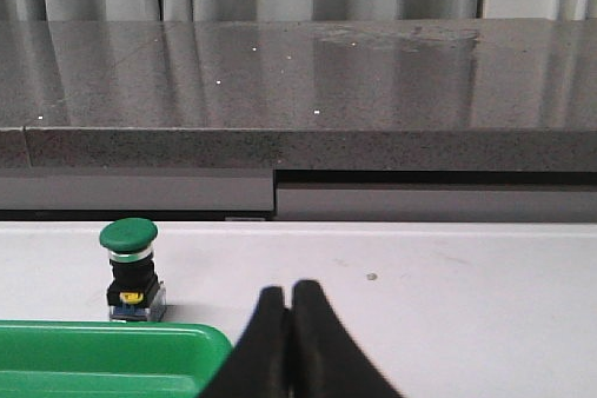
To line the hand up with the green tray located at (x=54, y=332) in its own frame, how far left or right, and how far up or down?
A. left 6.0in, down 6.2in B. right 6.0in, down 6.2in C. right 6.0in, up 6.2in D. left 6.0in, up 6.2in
A. left 6.0in, down 6.2in
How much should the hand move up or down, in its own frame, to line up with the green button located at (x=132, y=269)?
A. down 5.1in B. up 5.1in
A. down 5.1in
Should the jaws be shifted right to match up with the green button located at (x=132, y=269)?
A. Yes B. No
B. No
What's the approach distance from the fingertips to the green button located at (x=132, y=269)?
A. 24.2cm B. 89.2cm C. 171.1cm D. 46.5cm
A. 24.2cm
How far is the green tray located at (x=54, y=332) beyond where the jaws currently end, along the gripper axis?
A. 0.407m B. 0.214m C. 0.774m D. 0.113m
B. 0.214m
